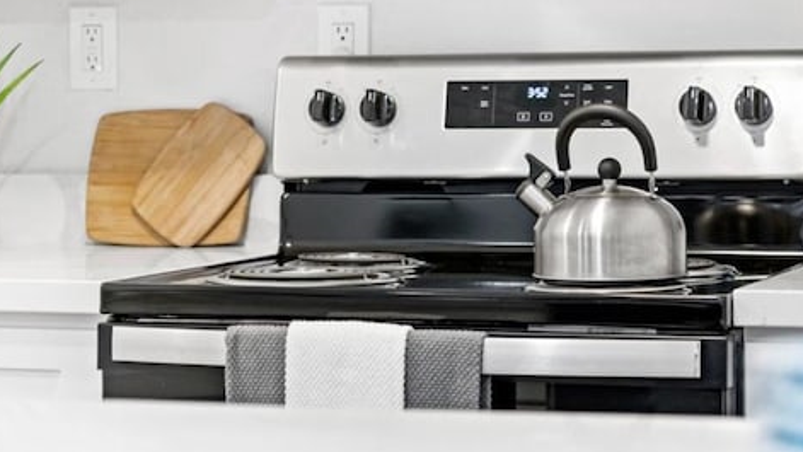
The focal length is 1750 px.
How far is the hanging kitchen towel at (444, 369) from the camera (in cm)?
206.6
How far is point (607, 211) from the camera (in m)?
2.21
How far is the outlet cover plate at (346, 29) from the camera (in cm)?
291.6
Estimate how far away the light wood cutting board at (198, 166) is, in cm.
289.3
